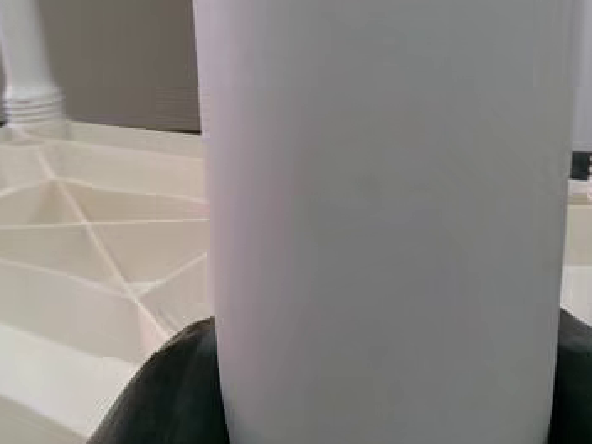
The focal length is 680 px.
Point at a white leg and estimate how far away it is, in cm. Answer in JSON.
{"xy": [387, 14], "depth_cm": 5.6}
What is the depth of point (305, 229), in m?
0.061
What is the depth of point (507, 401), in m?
0.064
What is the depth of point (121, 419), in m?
0.067
